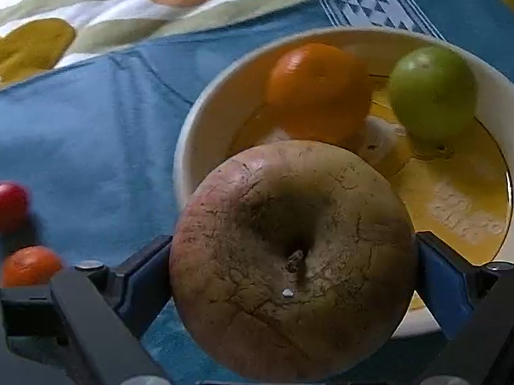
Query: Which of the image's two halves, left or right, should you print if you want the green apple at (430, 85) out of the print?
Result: left
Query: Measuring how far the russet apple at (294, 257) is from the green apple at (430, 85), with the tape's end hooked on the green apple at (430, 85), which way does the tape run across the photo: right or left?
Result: left
